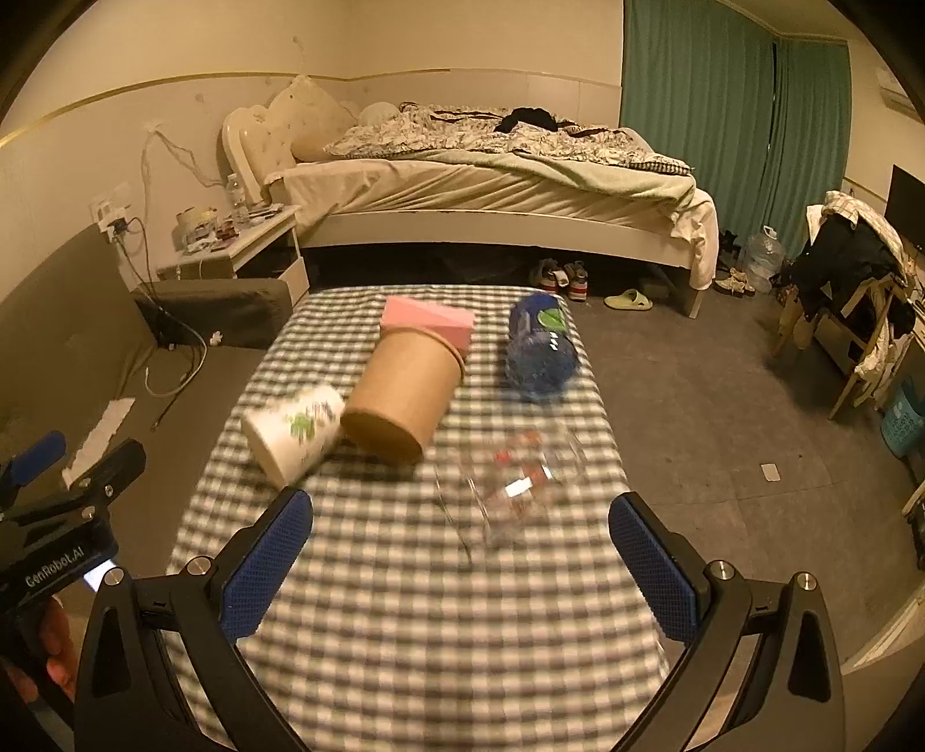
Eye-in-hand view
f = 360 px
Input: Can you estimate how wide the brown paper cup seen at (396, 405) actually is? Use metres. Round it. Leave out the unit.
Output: 0.07
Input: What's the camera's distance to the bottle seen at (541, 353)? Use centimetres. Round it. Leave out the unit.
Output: 32
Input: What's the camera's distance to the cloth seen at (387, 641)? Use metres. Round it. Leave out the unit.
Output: 0.19
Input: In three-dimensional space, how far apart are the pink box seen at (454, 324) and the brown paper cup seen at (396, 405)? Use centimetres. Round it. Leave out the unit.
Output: 14
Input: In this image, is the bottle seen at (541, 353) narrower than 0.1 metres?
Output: yes
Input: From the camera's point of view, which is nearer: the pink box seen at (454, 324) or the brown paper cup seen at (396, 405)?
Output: brown paper cup
